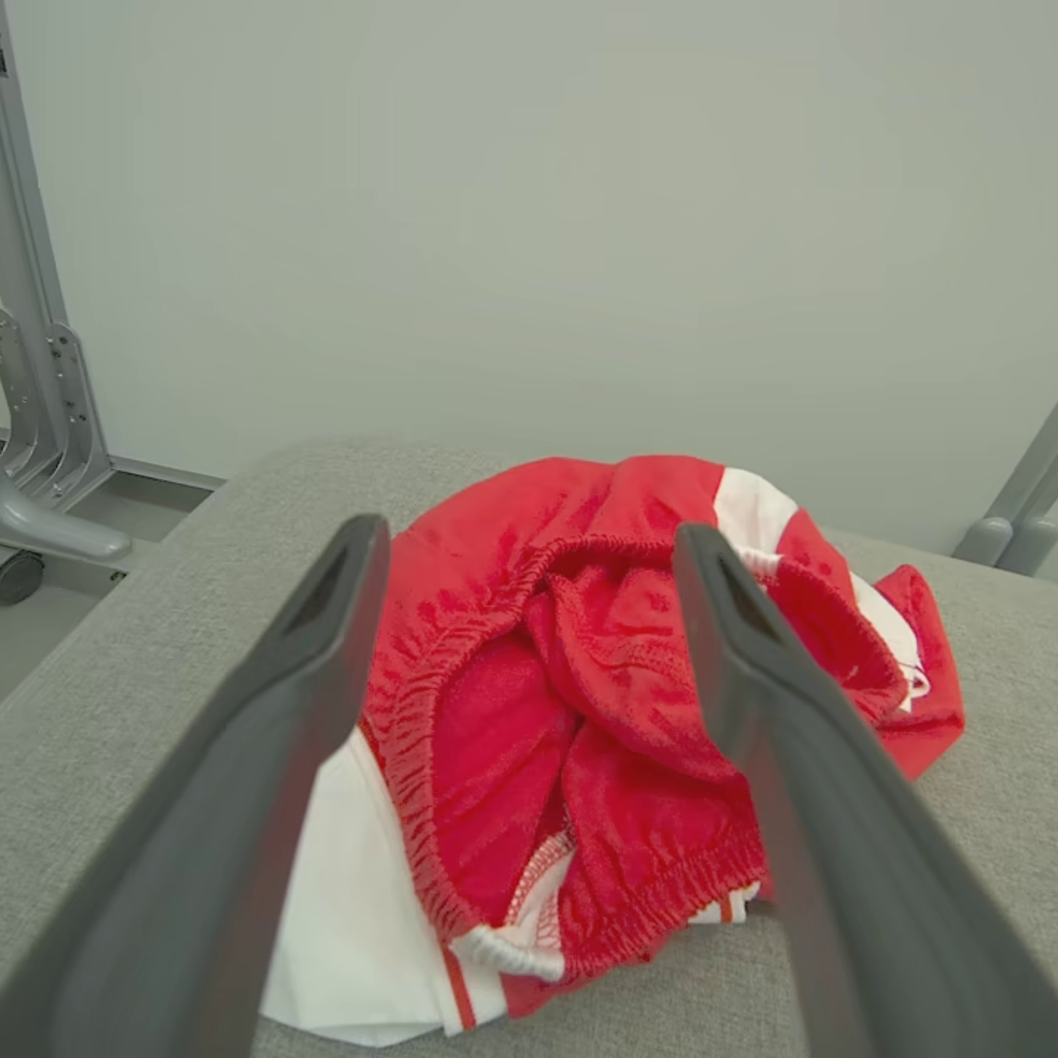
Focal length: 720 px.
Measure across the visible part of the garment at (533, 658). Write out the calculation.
True span ≈ 14.4 cm
Opposite edges: (460, 492), (659, 944)
Apparent span = √((659 − 460)² + (944 − 492)²) = 494 px
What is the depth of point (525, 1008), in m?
0.17
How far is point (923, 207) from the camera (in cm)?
52.6
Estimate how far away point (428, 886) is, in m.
0.15
